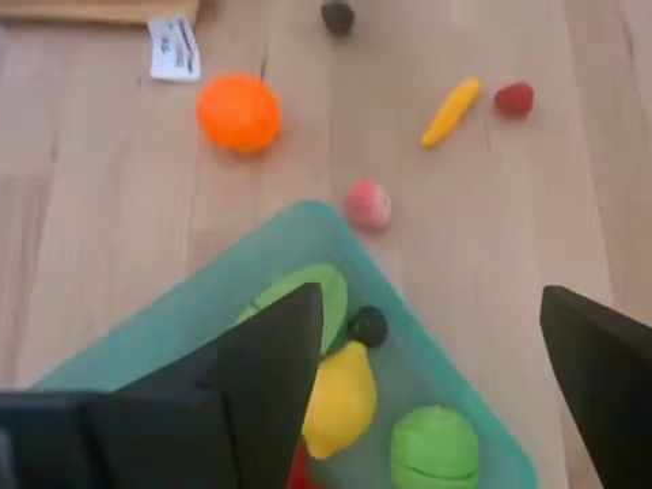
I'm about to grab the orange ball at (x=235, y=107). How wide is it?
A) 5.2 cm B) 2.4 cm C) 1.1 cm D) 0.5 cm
A)
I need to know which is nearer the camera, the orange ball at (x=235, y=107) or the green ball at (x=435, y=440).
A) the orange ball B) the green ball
B)
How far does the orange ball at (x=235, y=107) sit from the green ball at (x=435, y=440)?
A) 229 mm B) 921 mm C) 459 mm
A)
